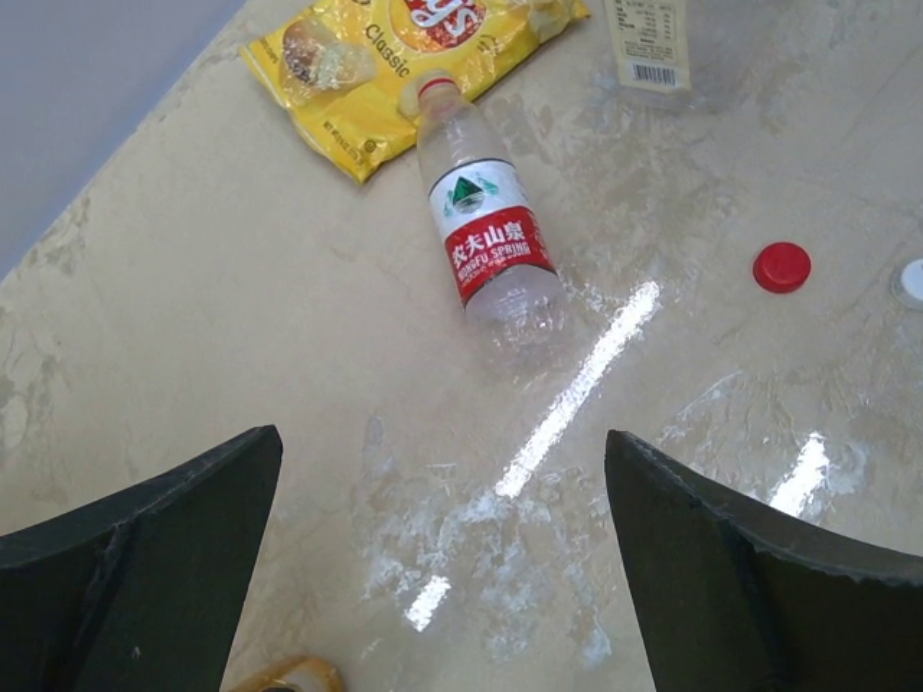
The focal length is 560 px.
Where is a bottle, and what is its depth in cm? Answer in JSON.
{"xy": [508, 281], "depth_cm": 32.9}
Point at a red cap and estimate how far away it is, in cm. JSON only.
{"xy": [783, 263], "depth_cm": 35.2}
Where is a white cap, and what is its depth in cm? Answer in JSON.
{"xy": [902, 287], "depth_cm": 33.5}
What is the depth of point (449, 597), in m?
0.344
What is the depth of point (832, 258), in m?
0.356
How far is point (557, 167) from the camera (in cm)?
41.3
